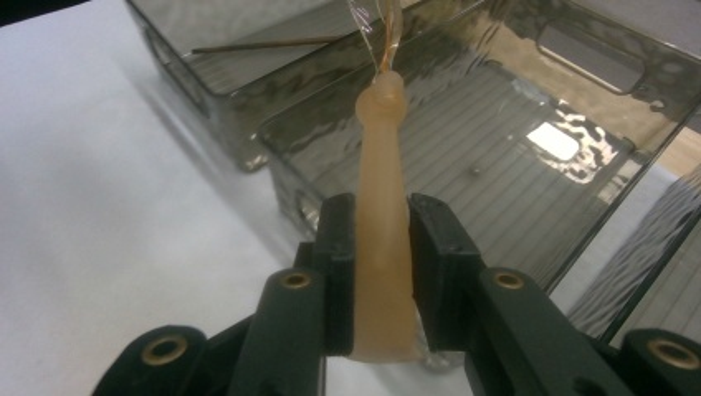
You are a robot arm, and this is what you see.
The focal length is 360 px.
| depth at the utensil at x=381, y=215 | 82 mm |
| depth reading for the surface at x=259, y=17 | 352 mm |
| the surface at x=145, y=175 distance to camera | 262 mm |
| the surface at x=424, y=91 z-depth | 296 mm |
| range to the surface at x=174, y=57 | 220 mm |
| range to the surface at x=490, y=253 | 236 mm |
| depth at the surface at x=114, y=346 | 199 mm |
| distance camera to the surface at x=517, y=259 | 234 mm |
